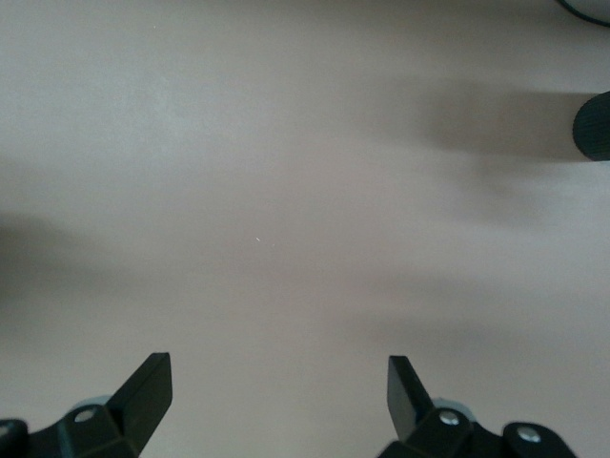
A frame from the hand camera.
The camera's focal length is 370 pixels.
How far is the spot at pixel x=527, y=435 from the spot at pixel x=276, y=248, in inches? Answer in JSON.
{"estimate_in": 18.8}
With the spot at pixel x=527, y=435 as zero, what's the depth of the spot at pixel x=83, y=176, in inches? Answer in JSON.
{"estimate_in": 17.9}
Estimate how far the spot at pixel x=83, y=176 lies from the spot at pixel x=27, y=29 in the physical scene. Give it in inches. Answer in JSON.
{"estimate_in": 8.5}
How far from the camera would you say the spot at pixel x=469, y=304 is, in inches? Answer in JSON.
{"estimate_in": 22.4}
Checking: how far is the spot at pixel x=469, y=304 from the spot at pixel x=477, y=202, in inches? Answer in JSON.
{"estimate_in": 6.2}
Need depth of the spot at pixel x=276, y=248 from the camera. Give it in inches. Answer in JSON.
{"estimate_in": 22.1}
